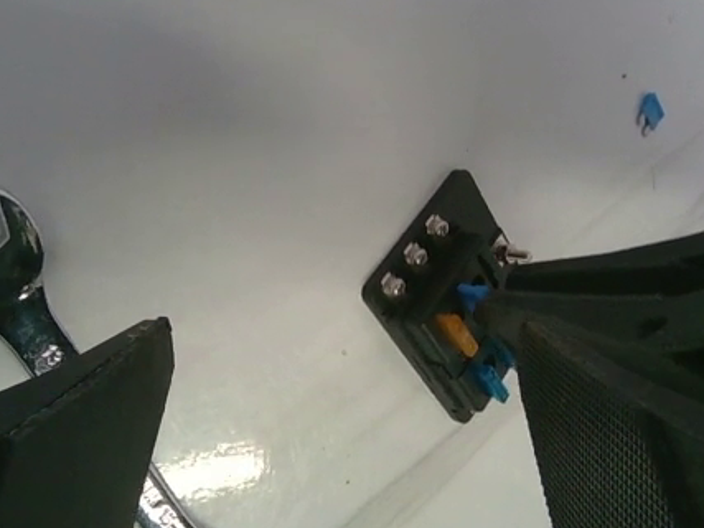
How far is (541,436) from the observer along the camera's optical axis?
13.2 centimetres

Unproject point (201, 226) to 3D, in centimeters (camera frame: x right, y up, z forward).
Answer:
(-4.5, 1.1, 19.2)

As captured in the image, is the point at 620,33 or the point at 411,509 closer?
the point at 411,509

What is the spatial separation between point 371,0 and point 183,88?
80mm

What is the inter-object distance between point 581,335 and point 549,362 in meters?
0.056

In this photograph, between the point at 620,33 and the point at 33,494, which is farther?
the point at 620,33

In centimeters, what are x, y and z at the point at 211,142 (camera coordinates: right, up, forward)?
(-4.2, 3.6, 19.1)

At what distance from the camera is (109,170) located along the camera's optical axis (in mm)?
173

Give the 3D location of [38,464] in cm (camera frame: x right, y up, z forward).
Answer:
(-4.3, -2.7, 8.8)

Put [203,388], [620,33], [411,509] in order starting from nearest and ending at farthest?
[203,388] < [411,509] < [620,33]

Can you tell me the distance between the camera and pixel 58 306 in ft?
0.551

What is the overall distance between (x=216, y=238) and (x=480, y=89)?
0.134 m

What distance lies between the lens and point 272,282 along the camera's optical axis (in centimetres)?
21.1

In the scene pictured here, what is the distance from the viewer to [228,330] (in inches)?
7.97

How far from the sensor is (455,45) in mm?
254

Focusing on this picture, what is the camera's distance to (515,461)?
31.3 centimetres

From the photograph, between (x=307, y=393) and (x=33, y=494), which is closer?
(x=33, y=494)

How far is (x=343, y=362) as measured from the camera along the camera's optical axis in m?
0.235

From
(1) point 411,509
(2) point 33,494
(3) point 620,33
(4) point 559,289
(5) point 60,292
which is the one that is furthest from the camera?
(3) point 620,33

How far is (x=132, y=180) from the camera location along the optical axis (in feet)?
0.581

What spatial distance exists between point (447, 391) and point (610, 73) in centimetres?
19.2

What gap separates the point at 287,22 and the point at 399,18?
0.050m

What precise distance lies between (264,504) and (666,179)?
0.303 m
